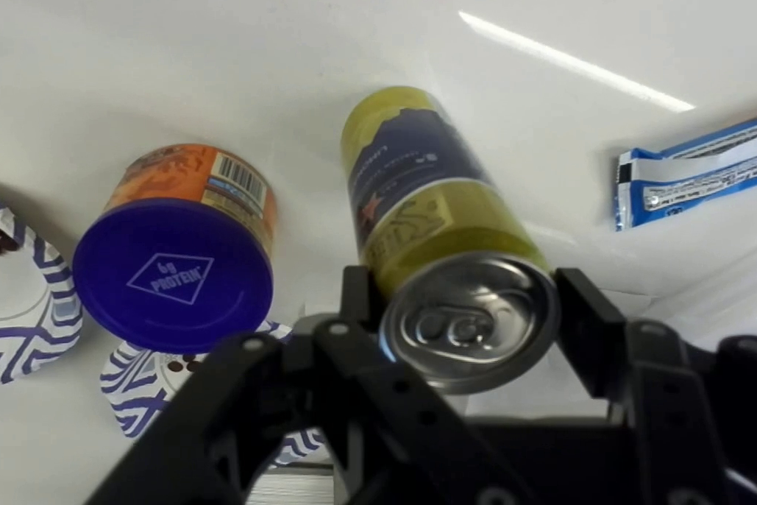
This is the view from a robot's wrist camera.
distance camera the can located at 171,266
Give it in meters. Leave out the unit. 0.240
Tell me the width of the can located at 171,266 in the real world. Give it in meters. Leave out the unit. 0.080
